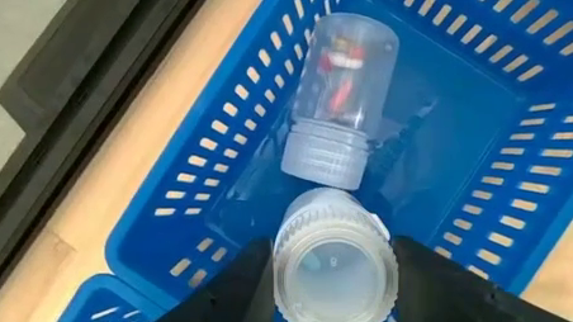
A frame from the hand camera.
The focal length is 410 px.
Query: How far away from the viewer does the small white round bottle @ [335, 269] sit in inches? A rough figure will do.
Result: roughly 4in
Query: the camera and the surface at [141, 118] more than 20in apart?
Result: no
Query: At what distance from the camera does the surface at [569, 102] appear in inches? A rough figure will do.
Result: roughly 6in
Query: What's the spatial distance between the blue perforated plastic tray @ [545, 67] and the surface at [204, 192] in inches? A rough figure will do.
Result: roughly 6in
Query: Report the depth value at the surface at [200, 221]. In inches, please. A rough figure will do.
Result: roughly 7in
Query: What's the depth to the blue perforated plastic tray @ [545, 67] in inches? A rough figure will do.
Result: roughly 6in
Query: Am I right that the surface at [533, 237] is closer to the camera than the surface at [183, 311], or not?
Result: no
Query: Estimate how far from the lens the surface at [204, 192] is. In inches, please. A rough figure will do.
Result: roughly 6in
